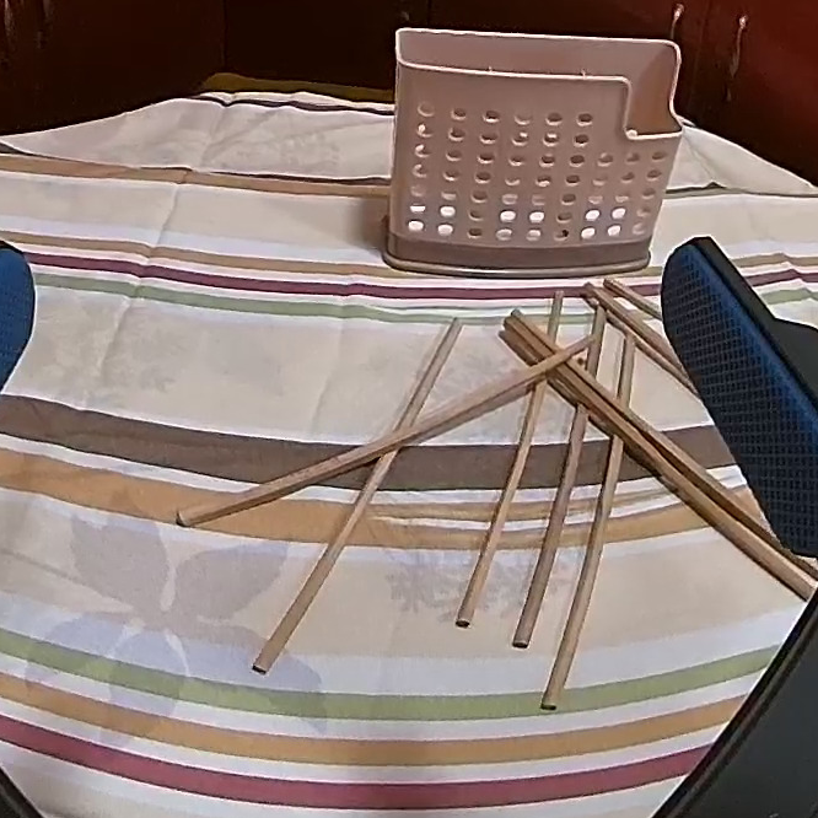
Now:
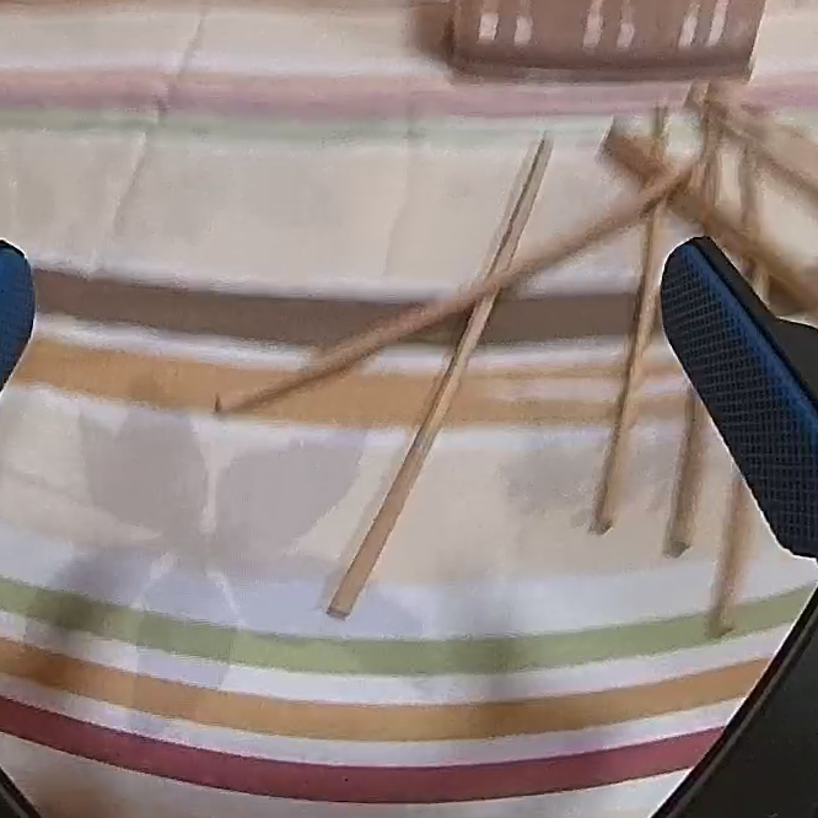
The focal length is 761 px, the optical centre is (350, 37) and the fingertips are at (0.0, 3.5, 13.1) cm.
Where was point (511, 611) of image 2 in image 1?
[387, 678]
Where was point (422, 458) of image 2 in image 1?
[330, 565]
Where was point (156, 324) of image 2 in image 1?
[132, 457]
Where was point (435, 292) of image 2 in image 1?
[351, 443]
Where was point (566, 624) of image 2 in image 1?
[430, 691]
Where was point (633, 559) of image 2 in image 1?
[484, 650]
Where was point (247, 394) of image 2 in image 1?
[200, 511]
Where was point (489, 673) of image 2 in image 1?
[369, 720]
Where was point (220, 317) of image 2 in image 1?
[183, 451]
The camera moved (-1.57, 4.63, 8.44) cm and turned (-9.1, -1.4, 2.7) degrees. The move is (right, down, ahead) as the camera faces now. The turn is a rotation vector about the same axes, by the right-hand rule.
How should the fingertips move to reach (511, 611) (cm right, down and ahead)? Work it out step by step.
In image 1: (387, 678)
Lens distortion: too large to triangulate
Depth by eye: about 17.4 cm
Right of the camera: about 4.8 cm
Down from the camera: about 17.0 cm
Offset = (right, down, depth) - fingertips = (4.8, 17.0, 17.4) - (0.0, 3.5, 13.1) = (4.8, 13.5, 4.3) cm
Between the fingers? no
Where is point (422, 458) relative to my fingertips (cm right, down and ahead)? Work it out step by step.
In image 1: (330, 565)
Lens distortion: too large to triangulate
Depth by eye: about 22.5 cm
Right of the camera: about 2.4 cm
Down from the camera: about 14.0 cm
Offset = (right, down, depth) - fingertips = (2.4, 14.0, 22.5) - (0.0, 3.5, 13.1) = (2.4, 10.5, 9.4) cm
Between the fingers? no
